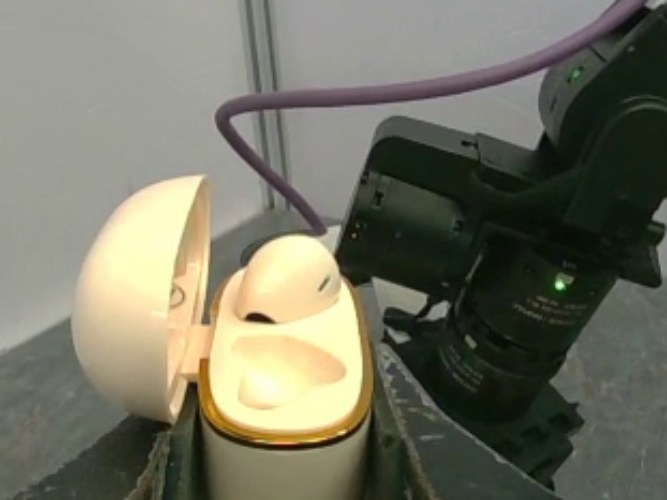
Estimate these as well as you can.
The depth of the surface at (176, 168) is 915mm.
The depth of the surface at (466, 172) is 346mm.
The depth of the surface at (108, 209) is 845mm.
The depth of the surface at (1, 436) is 611mm.
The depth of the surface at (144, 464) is 92mm.
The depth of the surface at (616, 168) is 320mm.
